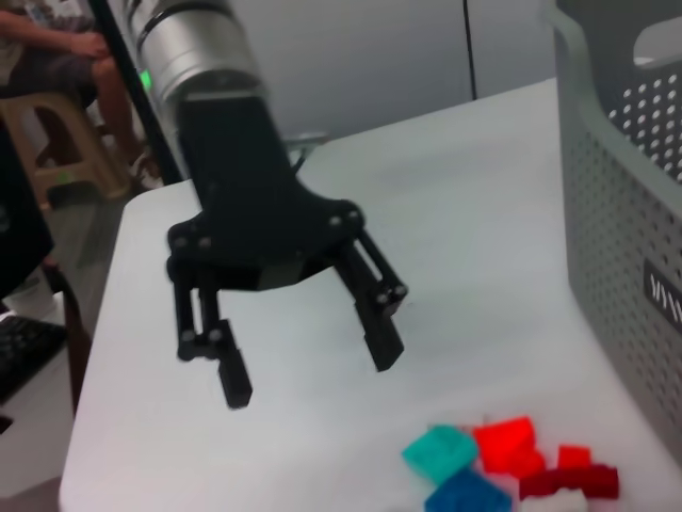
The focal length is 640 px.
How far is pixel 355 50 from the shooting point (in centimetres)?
76.1

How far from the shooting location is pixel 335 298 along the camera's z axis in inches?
19.50

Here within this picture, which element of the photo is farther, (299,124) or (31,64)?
(31,64)

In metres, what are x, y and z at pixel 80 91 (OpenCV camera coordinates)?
(-0.916, -0.576, 2.238)

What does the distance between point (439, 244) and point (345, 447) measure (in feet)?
0.647

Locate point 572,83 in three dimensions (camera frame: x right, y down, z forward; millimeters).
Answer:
(106, -82, 306)

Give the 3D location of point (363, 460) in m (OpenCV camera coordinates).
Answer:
(0.009, 0.116, 0.375)

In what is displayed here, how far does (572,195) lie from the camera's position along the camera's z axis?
14.72 inches

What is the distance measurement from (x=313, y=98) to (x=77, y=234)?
175.9cm

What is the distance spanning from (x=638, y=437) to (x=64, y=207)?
246.6 cm

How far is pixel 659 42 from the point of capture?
0.751 metres

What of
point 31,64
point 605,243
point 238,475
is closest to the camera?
point 605,243

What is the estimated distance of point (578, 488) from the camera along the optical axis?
323 mm

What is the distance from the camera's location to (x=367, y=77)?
2.562ft

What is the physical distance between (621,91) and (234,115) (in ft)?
0.767

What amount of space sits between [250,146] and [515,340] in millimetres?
214

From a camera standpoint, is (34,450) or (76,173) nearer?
(34,450)

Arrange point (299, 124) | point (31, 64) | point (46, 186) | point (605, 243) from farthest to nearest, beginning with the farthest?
point (46, 186) > point (31, 64) > point (299, 124) > point (605, 243)

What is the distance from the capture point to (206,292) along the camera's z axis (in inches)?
11.66

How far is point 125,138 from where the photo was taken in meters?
2.398

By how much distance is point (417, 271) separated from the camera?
49.8 centimetres

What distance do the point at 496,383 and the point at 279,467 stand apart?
140mm

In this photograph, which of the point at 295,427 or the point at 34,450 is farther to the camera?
the point at 34,450
